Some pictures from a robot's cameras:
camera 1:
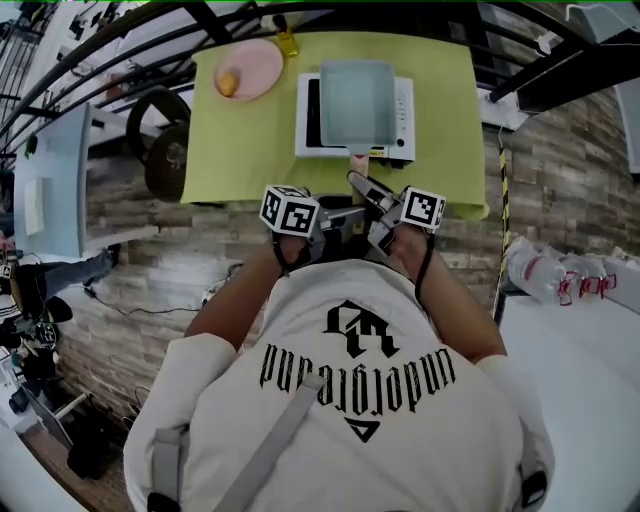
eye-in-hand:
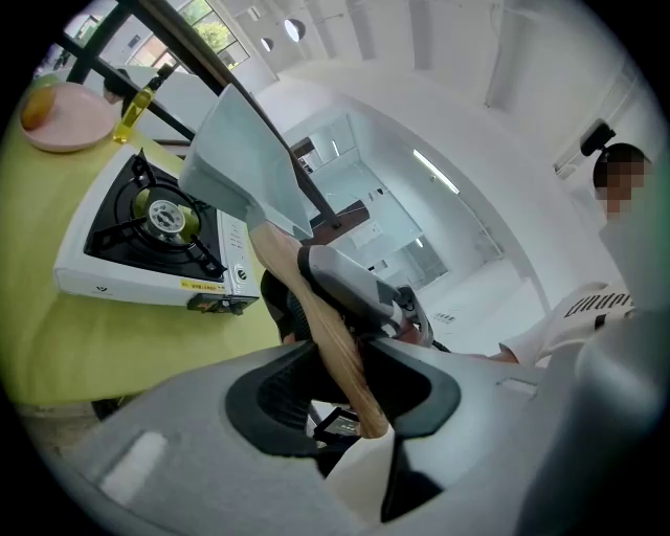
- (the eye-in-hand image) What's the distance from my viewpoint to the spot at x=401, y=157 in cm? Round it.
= 283
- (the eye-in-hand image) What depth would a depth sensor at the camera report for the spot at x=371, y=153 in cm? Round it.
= 352
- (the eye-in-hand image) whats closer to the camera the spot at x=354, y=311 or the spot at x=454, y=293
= spot at x=354, y=311
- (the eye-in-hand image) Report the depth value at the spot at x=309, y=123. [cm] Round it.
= 238
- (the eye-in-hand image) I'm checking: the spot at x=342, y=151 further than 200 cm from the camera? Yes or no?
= yes
